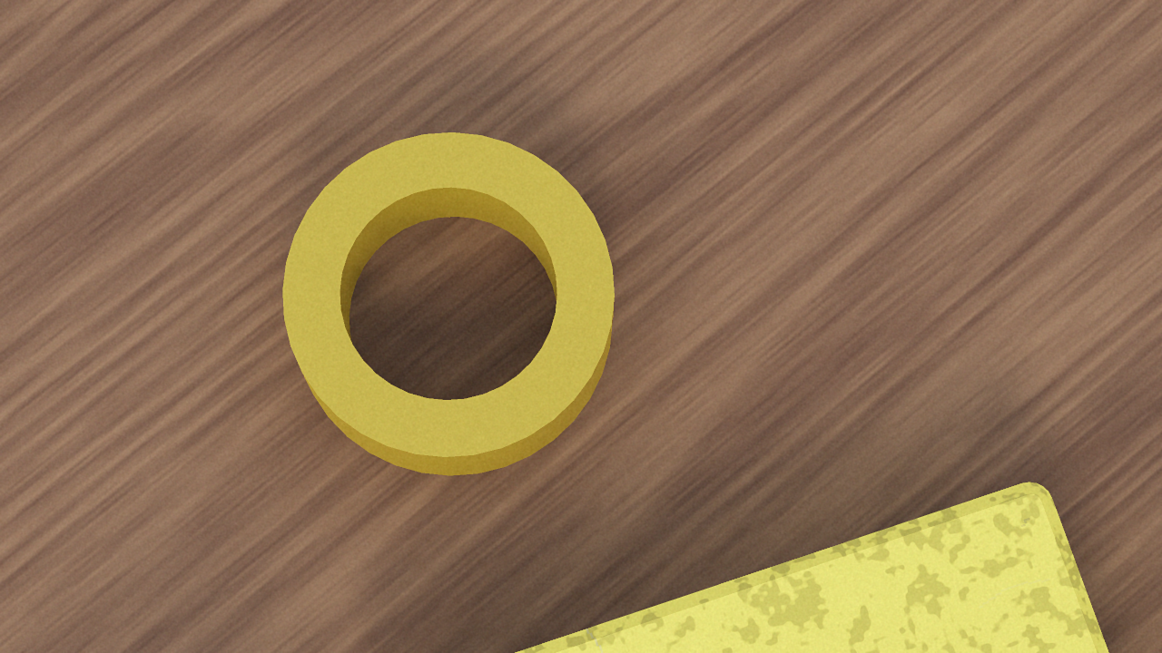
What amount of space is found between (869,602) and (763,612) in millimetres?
15

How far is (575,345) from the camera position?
1.441ft

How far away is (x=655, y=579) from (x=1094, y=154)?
0.312 ft

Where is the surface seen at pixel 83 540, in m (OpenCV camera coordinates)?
(-0.075, 0.032, 0.452)

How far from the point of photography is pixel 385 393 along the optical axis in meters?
0.438

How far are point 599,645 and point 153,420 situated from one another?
0.267 feet

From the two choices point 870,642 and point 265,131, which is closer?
point 870,642

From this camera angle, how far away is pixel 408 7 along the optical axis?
18.45 inches

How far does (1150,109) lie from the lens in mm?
466

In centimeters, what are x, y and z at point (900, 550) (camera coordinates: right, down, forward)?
(4.5, 3.2, 42.5)

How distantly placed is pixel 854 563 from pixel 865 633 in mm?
10

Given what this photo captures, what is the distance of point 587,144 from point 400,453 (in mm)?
60

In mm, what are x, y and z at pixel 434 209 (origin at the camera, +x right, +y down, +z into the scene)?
(-22, -18, 456)

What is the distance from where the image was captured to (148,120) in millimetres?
465

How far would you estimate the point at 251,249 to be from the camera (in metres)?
0.461

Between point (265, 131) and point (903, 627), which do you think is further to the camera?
point (265, 131)

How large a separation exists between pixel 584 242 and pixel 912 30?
6.7cm

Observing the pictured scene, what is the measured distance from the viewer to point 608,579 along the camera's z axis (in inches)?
17.78

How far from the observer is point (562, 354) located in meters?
0.439

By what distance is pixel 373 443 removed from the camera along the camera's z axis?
0.442 metres

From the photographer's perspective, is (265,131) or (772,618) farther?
(265,131)
